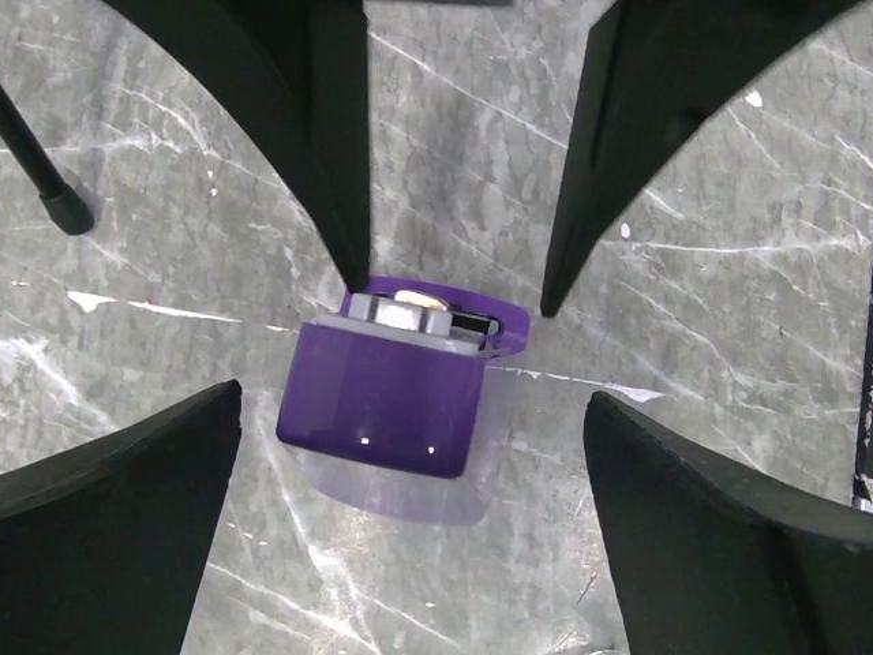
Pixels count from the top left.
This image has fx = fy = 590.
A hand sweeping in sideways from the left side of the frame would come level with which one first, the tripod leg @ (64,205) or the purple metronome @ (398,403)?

the tripod leg

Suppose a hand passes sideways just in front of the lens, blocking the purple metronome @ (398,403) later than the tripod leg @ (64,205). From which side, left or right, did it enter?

left

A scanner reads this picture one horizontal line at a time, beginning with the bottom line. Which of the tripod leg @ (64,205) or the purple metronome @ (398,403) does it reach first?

the purple metronome

